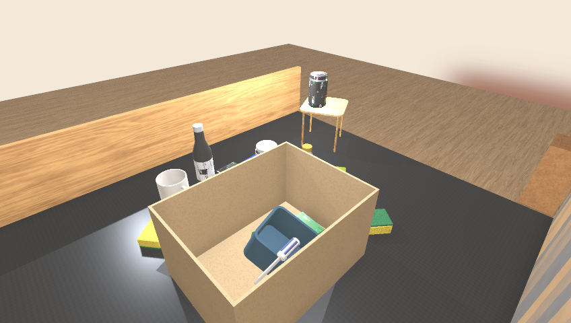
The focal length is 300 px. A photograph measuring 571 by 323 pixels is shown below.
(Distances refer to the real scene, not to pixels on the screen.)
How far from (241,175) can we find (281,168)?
0.147m

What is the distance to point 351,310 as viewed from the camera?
662mm

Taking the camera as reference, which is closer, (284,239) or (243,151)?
(284,239)

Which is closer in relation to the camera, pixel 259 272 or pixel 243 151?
pixel 259 272

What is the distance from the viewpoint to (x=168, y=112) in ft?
3.519

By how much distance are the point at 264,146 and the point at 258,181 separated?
207mm

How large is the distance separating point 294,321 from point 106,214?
25.75 inches

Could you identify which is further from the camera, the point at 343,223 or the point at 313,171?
the point at 313,171

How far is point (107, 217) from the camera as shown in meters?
0.898

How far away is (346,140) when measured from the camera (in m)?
1.310

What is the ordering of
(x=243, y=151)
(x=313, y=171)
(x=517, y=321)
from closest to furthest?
(x=517, y=321)
(x=313, y=171)
(x=243, y=151)

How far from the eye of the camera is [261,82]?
131.9cm

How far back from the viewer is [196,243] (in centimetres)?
75.3

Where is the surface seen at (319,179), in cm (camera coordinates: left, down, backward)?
(-9.1, 4.8, -79.8)

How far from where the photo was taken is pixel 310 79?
3.717ft

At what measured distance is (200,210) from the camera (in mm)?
716

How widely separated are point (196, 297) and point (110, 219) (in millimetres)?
455

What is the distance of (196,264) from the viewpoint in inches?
19.65

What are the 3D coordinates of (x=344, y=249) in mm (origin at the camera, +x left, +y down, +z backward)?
(-132, 197, -668)

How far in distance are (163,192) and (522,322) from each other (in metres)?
0.883

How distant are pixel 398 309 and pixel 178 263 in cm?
48.8

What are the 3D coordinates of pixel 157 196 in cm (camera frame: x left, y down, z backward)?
(42.2, 11.4, -98.1)

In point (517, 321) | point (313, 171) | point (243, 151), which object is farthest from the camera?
point (243, 151)
